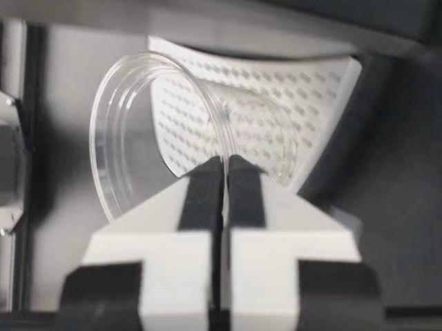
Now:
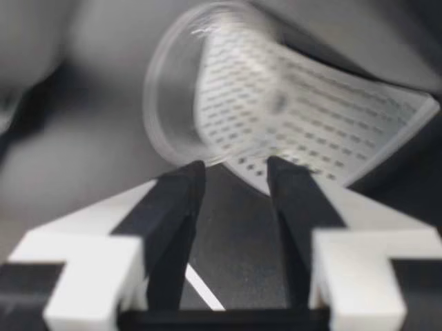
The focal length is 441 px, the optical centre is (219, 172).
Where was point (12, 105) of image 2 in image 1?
[20, 193]
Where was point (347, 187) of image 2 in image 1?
[307, 177]
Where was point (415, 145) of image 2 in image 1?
[359, 112]
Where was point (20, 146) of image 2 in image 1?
[39, 228]
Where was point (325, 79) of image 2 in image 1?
[254, 75]
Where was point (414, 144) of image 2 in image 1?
[357, 110]
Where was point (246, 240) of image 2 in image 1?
hidden
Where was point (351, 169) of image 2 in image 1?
[305, 157]
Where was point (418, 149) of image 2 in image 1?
[365, 114]
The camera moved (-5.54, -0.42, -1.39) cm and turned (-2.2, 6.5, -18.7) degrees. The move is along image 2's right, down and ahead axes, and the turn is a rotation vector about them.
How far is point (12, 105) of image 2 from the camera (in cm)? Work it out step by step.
Same point in image 1: (20, 193)
Lens distortion: small
With the camera's turn undone = (20, 193) rotated by (2.2, -6.5, 18.7) degrees = (-36, 100)
Disparity in x = -36 - 12 = -48 px
Pixels from centre = -36 - 219 = -255 px
Depth = (focal length * move right - pixels from centre * move ahead) / disparity = (441 * (-5.54) - (-255) * (-1.39)) / (-48) = (-2443.14 - 354.45) / (-48) = -2797.59 / (-48) = 58.3 cm
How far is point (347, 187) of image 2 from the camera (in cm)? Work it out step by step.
Same point in image 1: (307, 177)
Lens distortion: small
With the camera's turn undone = (307, 177) rotated by (2.2, -6.5, 18.7) degrees = (253, 180)
Disparity in x = 253 - 347 = -94 px
Pixels from centre = 253 - 219 = 34 px
Depth = (focal length * move right - pixels from centre * move ahead) / disparity = (441 * (-5.54) - 34 * (-1.39)) / (-94) = (-2443.14 - (-47.26)) / (-94) = -2395.88 / (-94) = 25.5 cm
